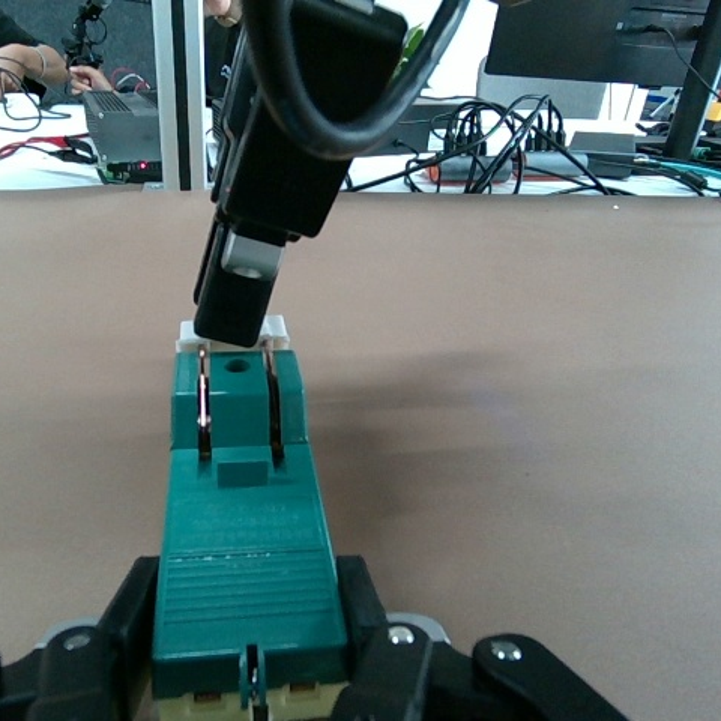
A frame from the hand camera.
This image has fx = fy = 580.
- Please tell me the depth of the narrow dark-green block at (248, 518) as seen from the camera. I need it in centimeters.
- 14.8 cm
